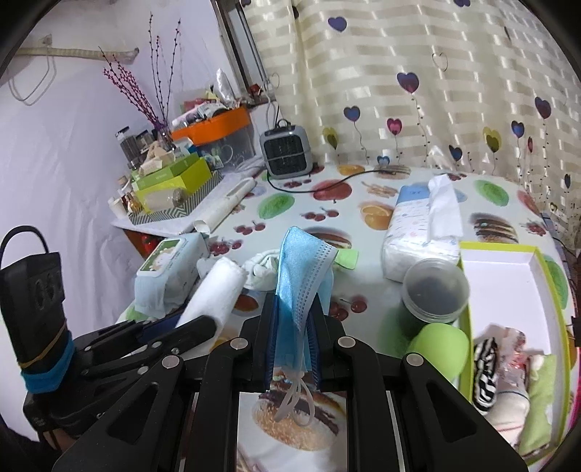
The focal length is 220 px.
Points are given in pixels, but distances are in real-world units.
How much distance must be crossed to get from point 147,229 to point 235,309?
0.525 m

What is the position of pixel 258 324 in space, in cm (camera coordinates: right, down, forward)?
(-1.3, 3.5, 9.1)

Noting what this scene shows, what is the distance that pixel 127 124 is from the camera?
2.548 ft

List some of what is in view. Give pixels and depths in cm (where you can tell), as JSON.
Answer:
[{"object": "tissue pack", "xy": [418, 232], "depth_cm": 21.0}, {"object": "small heater", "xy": [287, 149], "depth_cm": 51.1}, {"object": "blue face mask", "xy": [301, 261], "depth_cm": 11.3}, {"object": "lime-green box", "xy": [501, 269]}, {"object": "green cup", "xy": [439, 345], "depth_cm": 12.9}, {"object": "clear round tub", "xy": [434, 291]}]

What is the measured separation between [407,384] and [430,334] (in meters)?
0.115

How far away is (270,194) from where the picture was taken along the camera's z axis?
525 millimetres

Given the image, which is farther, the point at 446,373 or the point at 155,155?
the point at 155,155

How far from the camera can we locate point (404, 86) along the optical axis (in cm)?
43.9

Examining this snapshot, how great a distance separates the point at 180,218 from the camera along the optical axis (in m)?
0.579

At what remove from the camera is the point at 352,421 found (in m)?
0.044

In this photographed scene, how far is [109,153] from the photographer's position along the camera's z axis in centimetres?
75.5

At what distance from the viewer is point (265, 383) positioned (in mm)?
63

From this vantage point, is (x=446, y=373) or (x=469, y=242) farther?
(x=469, y=242)

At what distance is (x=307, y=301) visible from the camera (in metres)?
0.103

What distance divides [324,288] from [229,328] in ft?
0.649

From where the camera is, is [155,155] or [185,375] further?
[155,155]

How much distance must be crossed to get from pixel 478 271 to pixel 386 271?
0.138 meters

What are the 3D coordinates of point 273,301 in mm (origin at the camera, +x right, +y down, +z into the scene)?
(-7, 28, 106)
